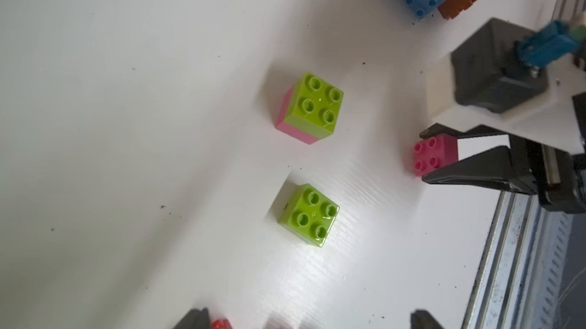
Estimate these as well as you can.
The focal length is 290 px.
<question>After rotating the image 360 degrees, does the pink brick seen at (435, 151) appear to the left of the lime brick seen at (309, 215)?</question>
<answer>no</answer>
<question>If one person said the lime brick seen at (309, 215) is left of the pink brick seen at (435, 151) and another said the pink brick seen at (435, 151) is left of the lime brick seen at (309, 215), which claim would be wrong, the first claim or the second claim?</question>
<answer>the second claim</answer>
